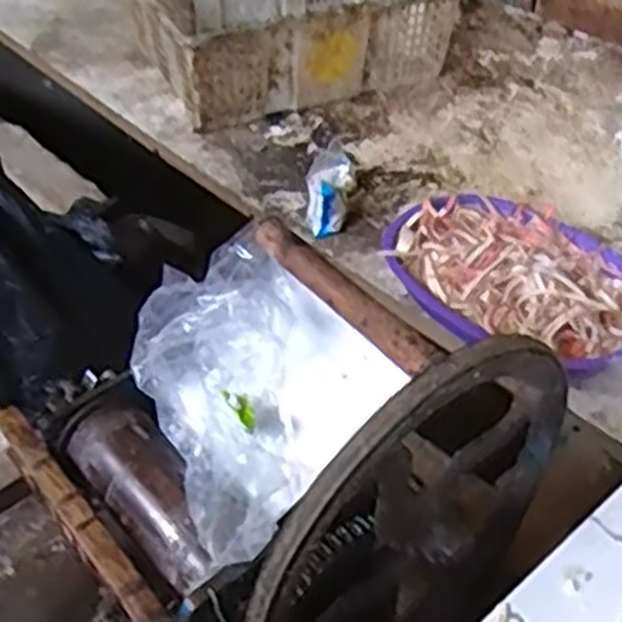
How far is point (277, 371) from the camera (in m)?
0.518
